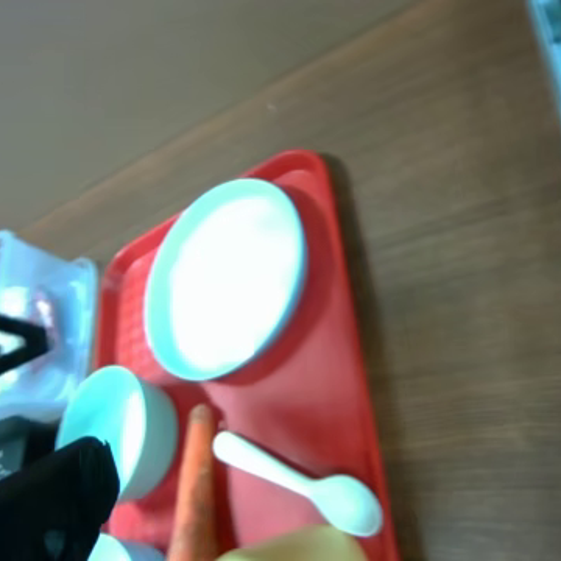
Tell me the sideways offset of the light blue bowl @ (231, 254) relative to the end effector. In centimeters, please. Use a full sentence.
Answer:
I need to move sideways to line up with the light blue bowl @ (231, 254), and the move is 11.1 cm to the left.
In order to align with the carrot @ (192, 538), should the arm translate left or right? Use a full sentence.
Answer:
To grasp the carrot @ (192, 538), the jaws have to slide left.
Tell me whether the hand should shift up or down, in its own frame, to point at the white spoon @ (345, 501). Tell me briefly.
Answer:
Go down.
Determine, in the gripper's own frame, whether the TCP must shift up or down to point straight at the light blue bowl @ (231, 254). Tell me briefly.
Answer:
It's down.
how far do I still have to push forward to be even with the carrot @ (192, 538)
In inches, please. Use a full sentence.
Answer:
The approach depth from the fingertips to the carrot @ (192, 538) is about 6.9 in.
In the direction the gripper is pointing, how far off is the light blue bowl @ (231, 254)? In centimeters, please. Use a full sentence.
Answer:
The gripper's remaining advance to be level with the light blue bowl @ (231, 254) is 36.1 cm.
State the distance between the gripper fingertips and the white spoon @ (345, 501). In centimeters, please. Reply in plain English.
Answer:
Straight-line range from the fingertips to the white spoon @ (345, 501): 24.8 cm.
